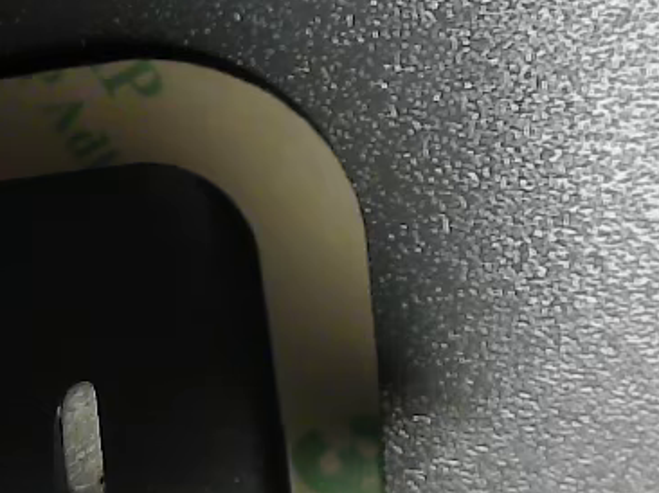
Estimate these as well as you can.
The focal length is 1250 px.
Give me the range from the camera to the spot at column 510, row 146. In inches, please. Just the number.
5.3
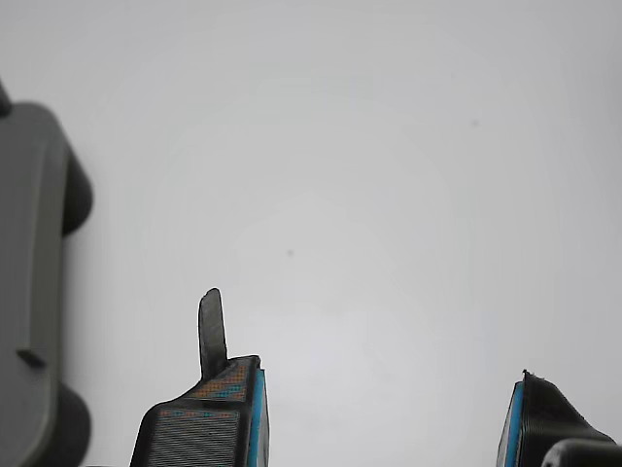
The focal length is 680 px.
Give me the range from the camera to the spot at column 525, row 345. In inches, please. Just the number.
11.6
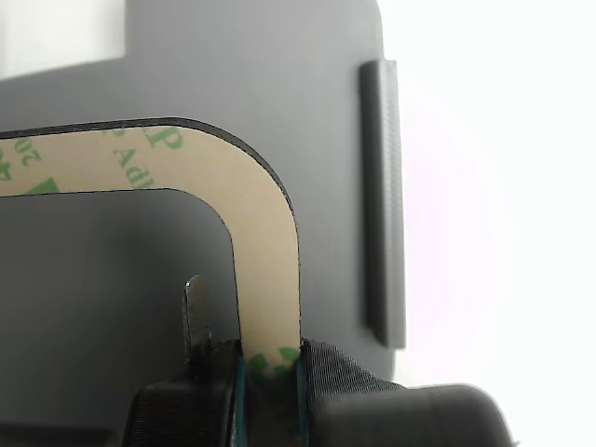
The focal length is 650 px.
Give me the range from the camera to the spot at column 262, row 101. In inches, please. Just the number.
8.1
